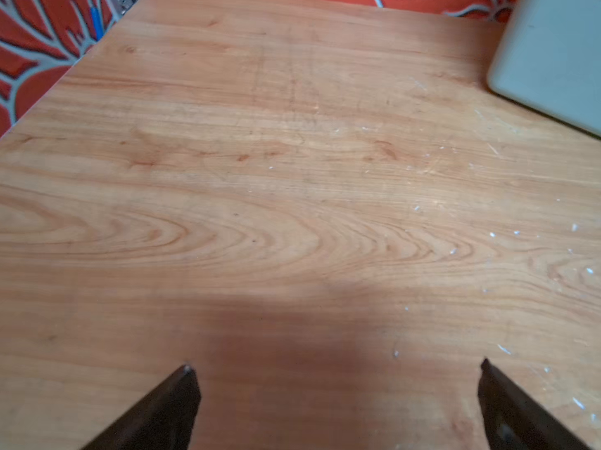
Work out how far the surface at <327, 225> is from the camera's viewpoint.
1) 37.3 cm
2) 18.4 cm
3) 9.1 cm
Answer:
2
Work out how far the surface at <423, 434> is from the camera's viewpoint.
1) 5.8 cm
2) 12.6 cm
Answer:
2
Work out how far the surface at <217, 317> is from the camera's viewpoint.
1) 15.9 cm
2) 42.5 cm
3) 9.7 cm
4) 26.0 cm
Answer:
1
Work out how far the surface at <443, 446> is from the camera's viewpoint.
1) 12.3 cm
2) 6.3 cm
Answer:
1
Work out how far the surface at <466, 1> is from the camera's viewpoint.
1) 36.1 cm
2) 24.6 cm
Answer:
1
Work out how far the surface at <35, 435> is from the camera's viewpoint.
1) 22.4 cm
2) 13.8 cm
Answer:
2
